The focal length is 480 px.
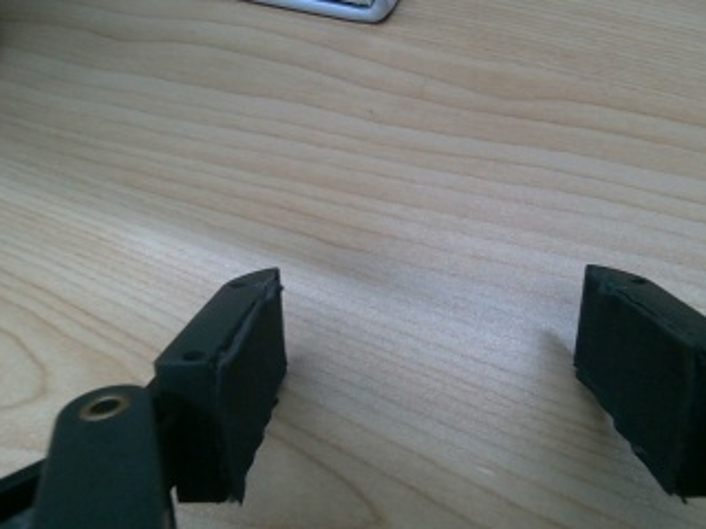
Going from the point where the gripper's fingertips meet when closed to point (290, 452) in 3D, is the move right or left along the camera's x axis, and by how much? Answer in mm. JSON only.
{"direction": "left", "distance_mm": 30}

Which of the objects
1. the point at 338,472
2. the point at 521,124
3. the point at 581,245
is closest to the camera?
the point at 338,472

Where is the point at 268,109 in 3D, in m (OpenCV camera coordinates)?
(-0.026, -0.048, 0.150)

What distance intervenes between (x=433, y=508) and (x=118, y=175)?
11.9 centimetres

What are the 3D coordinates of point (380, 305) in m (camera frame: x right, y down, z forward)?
(0.007, 0.010, 0.114)

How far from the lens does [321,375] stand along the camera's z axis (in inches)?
4.19

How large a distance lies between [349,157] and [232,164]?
0.109 ft

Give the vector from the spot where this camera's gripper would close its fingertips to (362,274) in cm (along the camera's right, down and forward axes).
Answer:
(-1.5, -0.4, 0.7)

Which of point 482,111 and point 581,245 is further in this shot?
point 482,111

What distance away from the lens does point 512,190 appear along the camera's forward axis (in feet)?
0.423

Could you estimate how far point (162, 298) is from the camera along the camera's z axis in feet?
0.390

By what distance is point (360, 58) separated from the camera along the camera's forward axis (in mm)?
160

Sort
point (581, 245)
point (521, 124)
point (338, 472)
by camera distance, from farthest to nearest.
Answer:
point (521, 124)
point (581, 245)
point (338, 472)

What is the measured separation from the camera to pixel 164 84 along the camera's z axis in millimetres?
159

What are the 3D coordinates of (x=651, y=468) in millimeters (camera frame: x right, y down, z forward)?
(44, 30, 67)

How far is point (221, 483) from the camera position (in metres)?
0.066

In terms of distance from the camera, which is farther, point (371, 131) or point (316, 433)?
point (371, 131)

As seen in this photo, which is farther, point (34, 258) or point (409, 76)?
point (409, 76)

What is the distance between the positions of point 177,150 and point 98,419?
10.2 cm

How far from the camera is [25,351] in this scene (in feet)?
0.374

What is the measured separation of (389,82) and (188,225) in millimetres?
77

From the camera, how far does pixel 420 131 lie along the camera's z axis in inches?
5.60

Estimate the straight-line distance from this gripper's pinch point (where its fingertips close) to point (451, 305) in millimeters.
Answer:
7

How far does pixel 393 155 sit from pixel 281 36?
68 mm

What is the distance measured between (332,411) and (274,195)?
0.201 feet

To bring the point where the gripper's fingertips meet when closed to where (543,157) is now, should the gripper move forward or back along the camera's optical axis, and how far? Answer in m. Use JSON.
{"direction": "forward", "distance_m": 0.023}

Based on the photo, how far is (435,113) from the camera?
0.477ft
